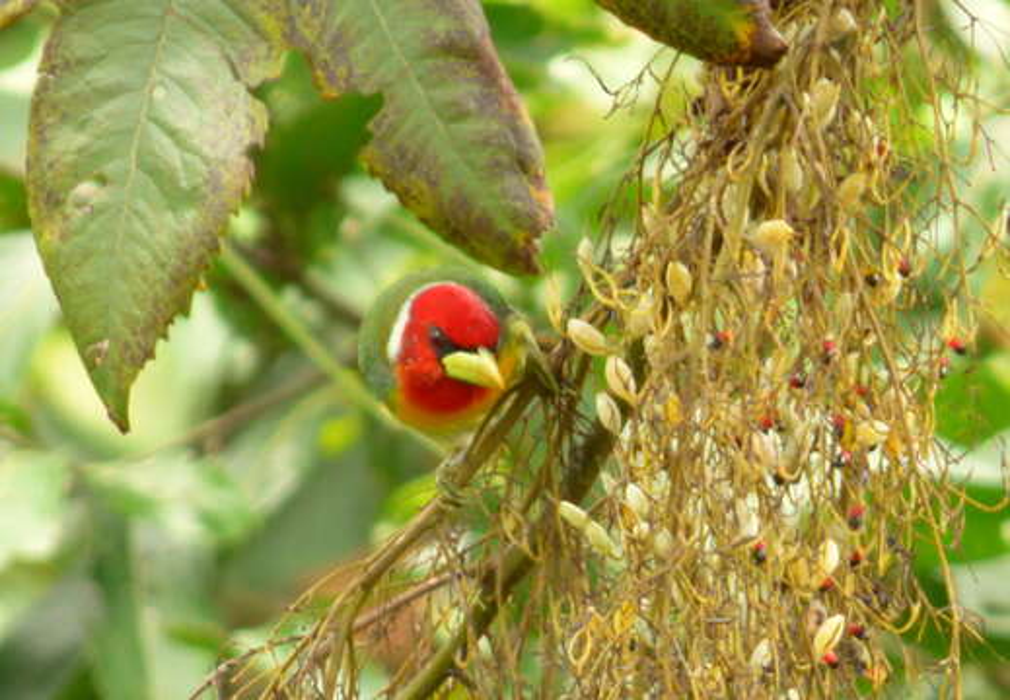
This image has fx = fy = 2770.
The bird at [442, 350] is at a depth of 696 mm.
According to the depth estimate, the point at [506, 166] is 528 mm from the camera.
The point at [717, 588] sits 555 mm from the camera.
